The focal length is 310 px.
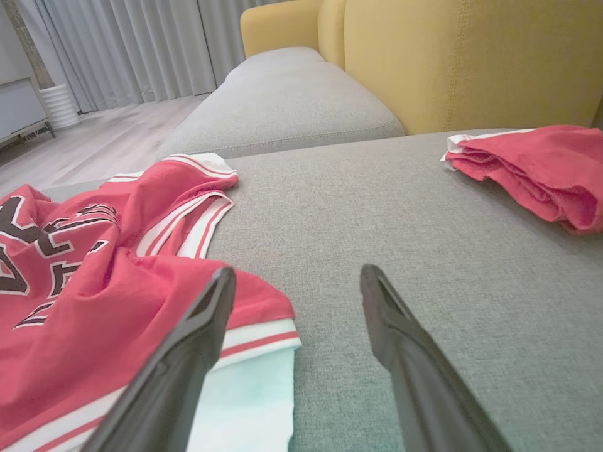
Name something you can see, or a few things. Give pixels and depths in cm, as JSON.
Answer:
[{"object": "jersey", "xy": [16, 302], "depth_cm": 20.4}, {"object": "yellow backrest", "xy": [487, 56], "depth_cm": 52.6}]

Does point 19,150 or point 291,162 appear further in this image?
point 19,150

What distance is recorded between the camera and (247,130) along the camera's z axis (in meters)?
0.684

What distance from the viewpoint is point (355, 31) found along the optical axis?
1.224 metres

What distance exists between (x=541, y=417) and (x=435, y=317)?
0.066 metres

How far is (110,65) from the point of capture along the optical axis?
3.453m

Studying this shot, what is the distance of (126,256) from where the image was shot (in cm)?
19.6

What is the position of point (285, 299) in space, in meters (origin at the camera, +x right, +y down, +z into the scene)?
(-0.009, 0.042, 0.174)

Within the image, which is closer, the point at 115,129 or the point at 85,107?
the point at 115,129

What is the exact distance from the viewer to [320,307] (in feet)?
0.633

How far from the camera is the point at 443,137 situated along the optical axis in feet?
1.400

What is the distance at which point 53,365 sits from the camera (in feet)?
0.493

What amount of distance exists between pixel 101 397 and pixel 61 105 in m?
3.832

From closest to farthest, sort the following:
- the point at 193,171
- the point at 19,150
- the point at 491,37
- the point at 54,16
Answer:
the point at 193,171 → the point at 491,37 → the point at 19,150 → the point at 54,16

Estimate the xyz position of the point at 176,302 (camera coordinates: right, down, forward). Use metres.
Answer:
(-0.068, 0.041, 0.163)

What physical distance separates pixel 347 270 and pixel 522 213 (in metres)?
0.158

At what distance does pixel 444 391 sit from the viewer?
0.063m

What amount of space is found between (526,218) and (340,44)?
163.4 cm
